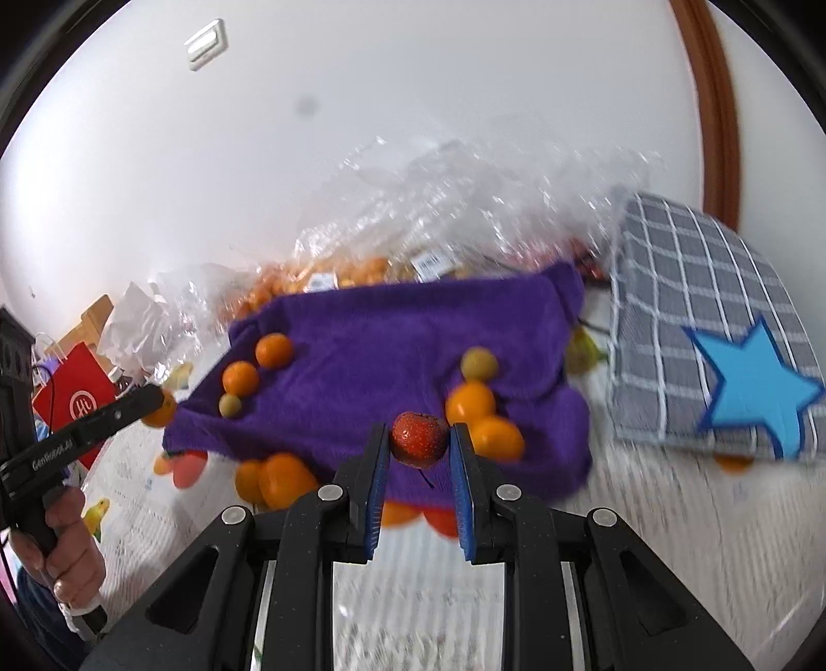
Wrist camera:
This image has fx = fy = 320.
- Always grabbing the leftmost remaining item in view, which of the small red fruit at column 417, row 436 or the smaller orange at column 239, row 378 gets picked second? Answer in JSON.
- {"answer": "the small red fruit"}
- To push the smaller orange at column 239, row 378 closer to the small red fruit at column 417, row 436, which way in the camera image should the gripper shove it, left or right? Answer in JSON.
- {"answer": "right"}
